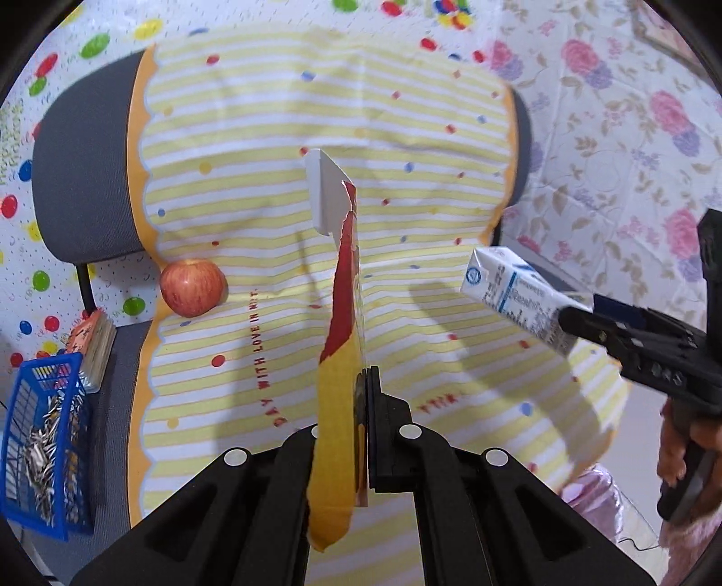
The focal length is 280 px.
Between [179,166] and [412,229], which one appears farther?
[412,229]

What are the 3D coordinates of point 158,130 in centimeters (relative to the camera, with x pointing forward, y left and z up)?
(19.0, 21.9, 18.9)

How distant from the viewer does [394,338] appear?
26.7 centimetres

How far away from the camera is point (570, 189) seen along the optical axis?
1.596 feet

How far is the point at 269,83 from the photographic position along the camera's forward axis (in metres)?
0.21

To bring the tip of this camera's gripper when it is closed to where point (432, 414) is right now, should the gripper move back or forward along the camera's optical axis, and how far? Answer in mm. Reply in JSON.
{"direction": "forward", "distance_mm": 66}

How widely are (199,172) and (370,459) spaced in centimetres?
30.3

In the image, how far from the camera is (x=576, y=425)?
0.20m

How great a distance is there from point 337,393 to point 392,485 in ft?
0.10

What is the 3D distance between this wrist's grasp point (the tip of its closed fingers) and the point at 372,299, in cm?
19.4

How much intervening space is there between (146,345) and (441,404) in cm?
30.3

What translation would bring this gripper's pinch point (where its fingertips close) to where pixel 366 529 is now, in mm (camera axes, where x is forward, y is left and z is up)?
(3, -2, -104)

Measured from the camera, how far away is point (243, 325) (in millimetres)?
275

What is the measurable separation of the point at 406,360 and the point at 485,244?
373 millimetres

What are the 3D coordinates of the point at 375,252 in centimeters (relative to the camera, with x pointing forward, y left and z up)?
(41.1, -1.8, 8.3)

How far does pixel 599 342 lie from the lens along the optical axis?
0.392 ft

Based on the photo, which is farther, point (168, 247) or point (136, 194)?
point (168, 247)

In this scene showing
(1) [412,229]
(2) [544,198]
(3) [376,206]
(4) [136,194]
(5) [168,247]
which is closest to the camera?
(4) [136,194]

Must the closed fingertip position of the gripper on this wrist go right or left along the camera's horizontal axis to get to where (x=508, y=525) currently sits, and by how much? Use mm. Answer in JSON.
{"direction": "right", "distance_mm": 32}

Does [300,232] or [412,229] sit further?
[412,229]

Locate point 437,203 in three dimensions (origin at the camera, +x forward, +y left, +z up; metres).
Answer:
(0.397, -0.114, 0.160)

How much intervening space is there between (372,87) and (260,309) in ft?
1.00

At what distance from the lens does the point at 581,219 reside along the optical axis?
48.9 centimetres

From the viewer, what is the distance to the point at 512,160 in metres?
0.39

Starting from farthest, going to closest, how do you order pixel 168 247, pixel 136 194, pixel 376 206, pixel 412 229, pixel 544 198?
1. pixel 544 198
2. pixel 412 229
3. pixel 376 206
4. pixel 168 247
5. pixel 136 194

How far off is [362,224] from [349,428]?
0.34m

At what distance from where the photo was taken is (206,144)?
0.22 metres
